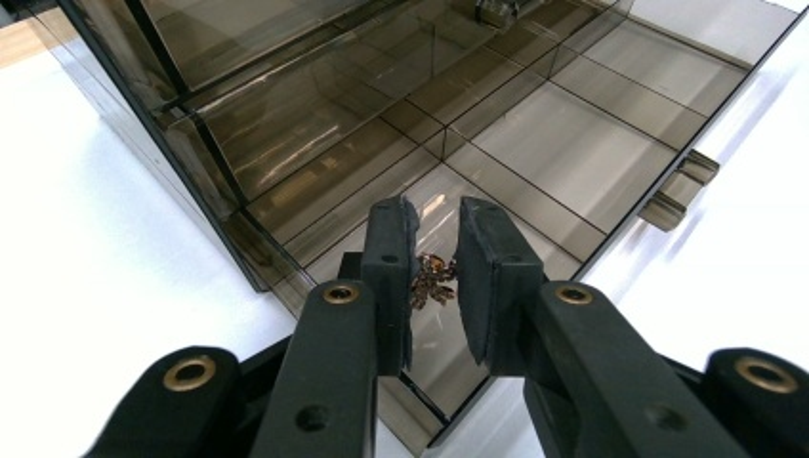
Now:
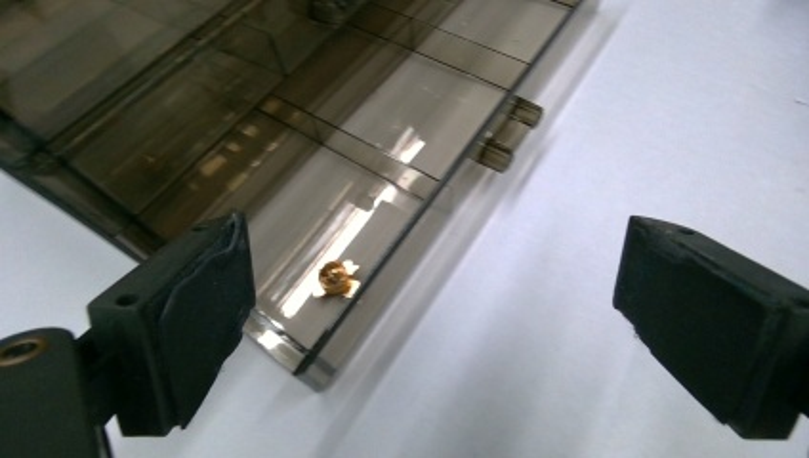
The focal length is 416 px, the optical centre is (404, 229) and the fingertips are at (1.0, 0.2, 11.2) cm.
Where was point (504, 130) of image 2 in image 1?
[672, 184]
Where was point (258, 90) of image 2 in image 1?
[404, 86]
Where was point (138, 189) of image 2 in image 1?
[259, 173]
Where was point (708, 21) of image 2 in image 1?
out of view
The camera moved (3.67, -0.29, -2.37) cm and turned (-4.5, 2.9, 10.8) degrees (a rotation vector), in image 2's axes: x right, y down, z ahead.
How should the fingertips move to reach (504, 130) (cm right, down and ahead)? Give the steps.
In image 1: (672, 184)
Lens distortion: small
Corrected for the turn = (672, 184) rotated by (4.5, -2.9, -10.8) degrees = (631, 106)
Parallax in x = 631 − 504 = 127 px
Pixels from centre = 631 − 404 = 227 px
Depth = (focal length × move right − pixels from centre × move ahead) ÷ parallax = (416 × 3.67 − 227 × (-2.37)) ÷ 127 = (1526.72 − (-537.99)) ÷ 127 = 2064.71 ÷ 127 = 16.3 cm
Right of the camera = (x − centre x) × depth ÷ focal length = (504 − 404) × 16.3 ÷ 416 = 3.9 cm
Down from the camera = (y − centre y) × depth ÷ focal length = (130 − 229) × 16.3 ÷ 416 = -3.9 cm
Offset = (right, down, depth) − fingertips = (3.9, -3.9, 16.3) − (1.0, 0.2, 11.2) = (2.9, -4.1, 5.1) cm
Would closing now pinch that exact spot? no
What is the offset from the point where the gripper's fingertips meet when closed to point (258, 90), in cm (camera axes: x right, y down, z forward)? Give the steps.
In image 1: (404, 86)
Lens distortion: small
Corrected for the turn = (404, 86) rotated by (4.5, -2.9, -10.8) degrees = (352, 53)
Parallax in x = 352 − 258 = 94 px
Pixels from centre = 352 − 404 = -52 px
Depth = (focal length × move right − pixels from centre × move ahead) ÷ parallax = (416 × 3.67 − (-52) × (-2.37)) ÷ 94 = (1526.72 − 123.24) ÷ 94 = 1403.48 ÷ 94 = 14.9 cm
Right of the camera = (x − centre x) × depth ÷ focal length = (258 − 404) × 14.9 ÷ 416 = -5.2 cm
Down from the camera = (y − centre y) × depth ÷ focal length = (90 − 229) × 14.9 ÷ 416 = -5.0 cm
Offset = (right, down, depth) − fingertips = (-5.2, -5.0, 14.9) − (1.0, 0.2, 11.2) = (-6.2, -5.2, 3.7) cm
Would closing now pinch that exact spot? no
